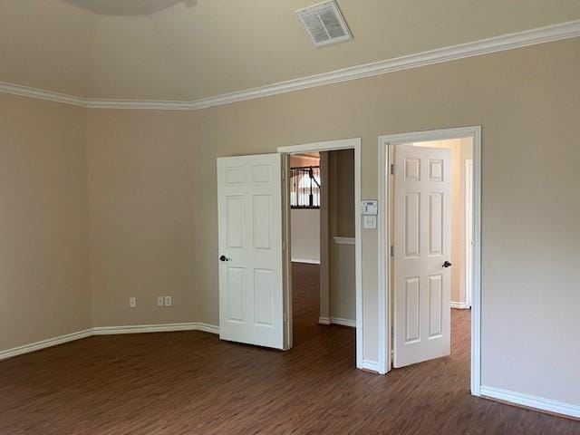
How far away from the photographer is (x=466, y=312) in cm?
602

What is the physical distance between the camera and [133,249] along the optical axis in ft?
17.4

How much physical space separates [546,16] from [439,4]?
717 mm

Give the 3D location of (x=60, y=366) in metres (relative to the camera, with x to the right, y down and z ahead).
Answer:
(-2.22, 1.44, 4.23)

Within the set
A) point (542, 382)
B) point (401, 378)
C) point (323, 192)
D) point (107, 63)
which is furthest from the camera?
point (323, 192)

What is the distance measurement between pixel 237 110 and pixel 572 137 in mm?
3196

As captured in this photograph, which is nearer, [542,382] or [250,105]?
[542,382]

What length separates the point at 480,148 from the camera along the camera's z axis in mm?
3412

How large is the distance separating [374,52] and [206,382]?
10.5 feet

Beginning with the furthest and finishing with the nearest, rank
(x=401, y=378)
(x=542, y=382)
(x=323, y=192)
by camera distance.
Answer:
(x=323, y=192) → (x=401, y=378) → (x=542, y=382)

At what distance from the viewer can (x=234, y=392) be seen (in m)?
3.62

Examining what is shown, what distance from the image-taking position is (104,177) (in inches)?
205

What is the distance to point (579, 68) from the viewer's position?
3023 mm

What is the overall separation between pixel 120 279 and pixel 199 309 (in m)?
1.01

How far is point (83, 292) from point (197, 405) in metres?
2.53

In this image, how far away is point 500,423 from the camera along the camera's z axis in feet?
10.0

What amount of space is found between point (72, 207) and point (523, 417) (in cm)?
483

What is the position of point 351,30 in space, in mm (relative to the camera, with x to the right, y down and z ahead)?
(506, -1549, 3633)

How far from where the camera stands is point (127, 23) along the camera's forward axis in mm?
4281

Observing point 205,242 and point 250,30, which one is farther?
point 205,242

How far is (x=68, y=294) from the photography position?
5000 mm

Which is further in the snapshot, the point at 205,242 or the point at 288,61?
the point at 205,242

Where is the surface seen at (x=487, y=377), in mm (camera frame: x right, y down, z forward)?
(1549, 1257, 3449)
